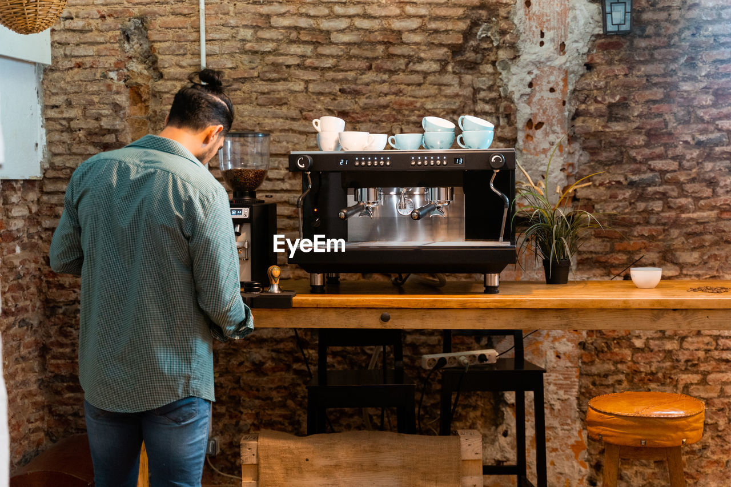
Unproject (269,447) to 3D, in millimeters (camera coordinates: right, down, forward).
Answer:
(-341, 727, 2348)

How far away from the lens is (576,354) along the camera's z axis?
117 inches

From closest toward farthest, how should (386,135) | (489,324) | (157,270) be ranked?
(157,270) < (489,324) < (386,135)

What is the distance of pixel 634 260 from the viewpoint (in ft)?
9.67

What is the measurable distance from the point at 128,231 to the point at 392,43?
179cm

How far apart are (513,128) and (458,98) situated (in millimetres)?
279

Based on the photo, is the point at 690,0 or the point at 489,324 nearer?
the point at 489,324

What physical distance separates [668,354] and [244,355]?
193 centimetres

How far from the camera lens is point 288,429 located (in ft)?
10.2

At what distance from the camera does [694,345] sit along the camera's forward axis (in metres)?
2.93

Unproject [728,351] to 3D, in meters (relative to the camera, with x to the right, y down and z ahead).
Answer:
(1.61, 0.48, 2.92)

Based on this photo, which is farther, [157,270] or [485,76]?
[485,76]

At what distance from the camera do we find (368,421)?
2.98 metres

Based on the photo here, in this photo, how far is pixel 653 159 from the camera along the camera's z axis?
291cm

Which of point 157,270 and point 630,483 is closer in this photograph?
point 157,270

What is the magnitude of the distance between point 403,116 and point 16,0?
1.58 meters

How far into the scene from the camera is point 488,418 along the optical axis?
3057 mm

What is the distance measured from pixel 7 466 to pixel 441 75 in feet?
8.56

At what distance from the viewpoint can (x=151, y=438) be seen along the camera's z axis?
1.65 metres

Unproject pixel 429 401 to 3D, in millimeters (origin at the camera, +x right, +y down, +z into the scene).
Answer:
(300, 736, 3074)

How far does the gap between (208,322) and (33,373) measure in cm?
170

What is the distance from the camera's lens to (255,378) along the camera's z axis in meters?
3.11

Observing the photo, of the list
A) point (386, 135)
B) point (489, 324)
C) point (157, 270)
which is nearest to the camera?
point (157, 270)
